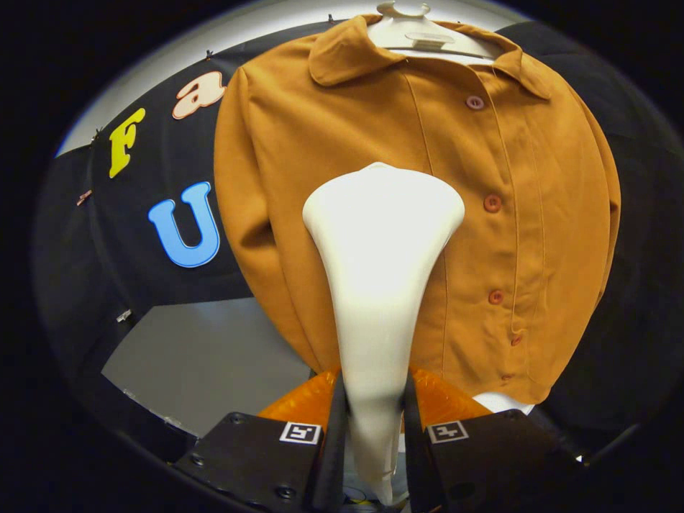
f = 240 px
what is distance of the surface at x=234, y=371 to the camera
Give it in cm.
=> Somewhere near 25 cm.
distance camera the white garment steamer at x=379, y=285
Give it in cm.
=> It's 11 cm away.
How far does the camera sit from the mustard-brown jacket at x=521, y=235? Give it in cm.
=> 17 cm, roughly.
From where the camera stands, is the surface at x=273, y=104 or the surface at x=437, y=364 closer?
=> Pretty sure it's the surface at x=273, y=104.
